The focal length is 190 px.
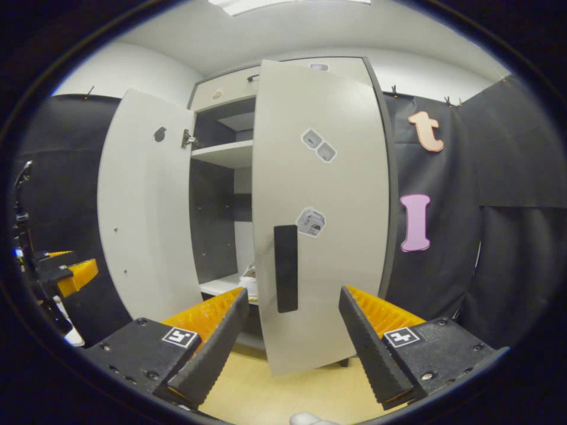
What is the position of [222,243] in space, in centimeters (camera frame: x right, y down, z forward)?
(-22.4, 12.9, 66.5)

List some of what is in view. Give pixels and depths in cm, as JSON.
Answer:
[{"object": "stickers", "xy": [312, 221], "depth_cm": 31.7}]

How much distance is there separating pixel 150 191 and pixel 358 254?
0.458 m

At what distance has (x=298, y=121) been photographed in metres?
0.302

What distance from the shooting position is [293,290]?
0.320 meters

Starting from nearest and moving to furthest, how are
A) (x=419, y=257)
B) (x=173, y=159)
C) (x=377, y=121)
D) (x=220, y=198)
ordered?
(x=377, y=121) → (x=173, y=159) → (x=220, y=198) → (x=419, y=257)

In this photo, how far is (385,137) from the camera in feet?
1.014

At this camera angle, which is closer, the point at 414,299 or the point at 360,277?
the point at 360,277

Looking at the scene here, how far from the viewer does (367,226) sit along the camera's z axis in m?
0.320

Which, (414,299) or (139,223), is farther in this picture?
(414,299)

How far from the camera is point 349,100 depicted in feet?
0.992

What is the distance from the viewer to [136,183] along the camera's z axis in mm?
303

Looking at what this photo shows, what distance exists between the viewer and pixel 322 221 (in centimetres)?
31.8

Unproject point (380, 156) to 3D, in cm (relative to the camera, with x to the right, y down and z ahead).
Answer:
(18.1, -12.3, 31.1)

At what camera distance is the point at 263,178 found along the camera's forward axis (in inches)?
12.08

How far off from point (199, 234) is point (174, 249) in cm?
12.0

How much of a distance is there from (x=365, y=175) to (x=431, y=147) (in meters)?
0.818

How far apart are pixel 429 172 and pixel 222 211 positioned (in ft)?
3.267
